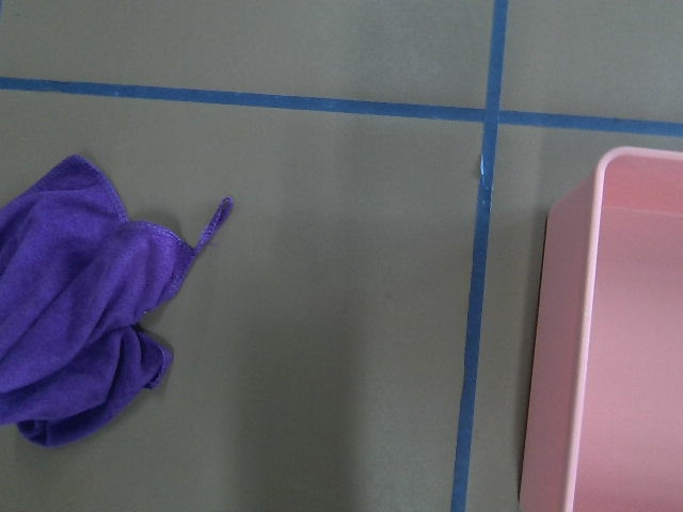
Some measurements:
Compute the norm of the vector from point (638, 297) to point (244, 202). Measure in millimetres. No need to be exact.
288
Check whether the distance from the camera to point (244, 202) exceeds 300 mm.
yes
How much is the distance from point (17, 177) to point (517, 104)? Measure in millimetres. No need to be exact.
387
What depth would a depth sensor at the camera report for point (17, 177)? Measure in millimetres. No need to be exact.
388
Along the viewing direction, how far away is point (517, 104)? Measure in millimetres. No need to be exact.
358
Report the depth value at point (429, 483). Measure in millimetres. No need to be exact.
350
